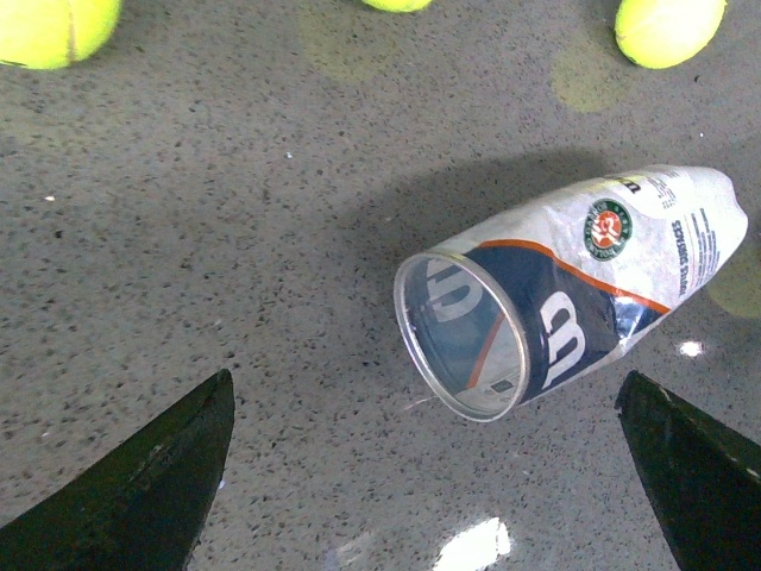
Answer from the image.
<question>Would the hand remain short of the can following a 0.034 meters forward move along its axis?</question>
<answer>Yes</answer>
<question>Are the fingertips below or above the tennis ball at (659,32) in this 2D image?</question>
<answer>Below</answer>
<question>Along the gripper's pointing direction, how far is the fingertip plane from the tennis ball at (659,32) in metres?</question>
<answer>0.298 meters</answer>
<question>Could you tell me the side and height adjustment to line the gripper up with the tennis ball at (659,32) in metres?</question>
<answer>0.187 meters to the right, then 0.062 meters up</answer>
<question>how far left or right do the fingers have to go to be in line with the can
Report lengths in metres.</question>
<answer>0.054 meters to the right</answer>
